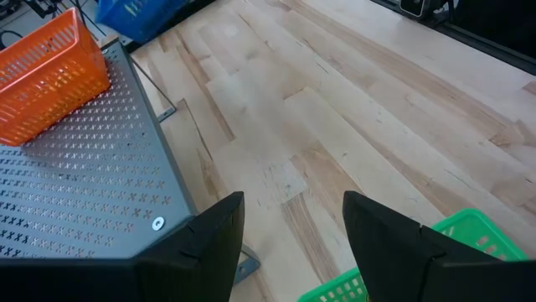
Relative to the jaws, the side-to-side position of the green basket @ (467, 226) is 139 millimeters right.
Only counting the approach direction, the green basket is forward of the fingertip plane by 76 millimeters.
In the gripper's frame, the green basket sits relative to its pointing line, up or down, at 66 millimeters down.
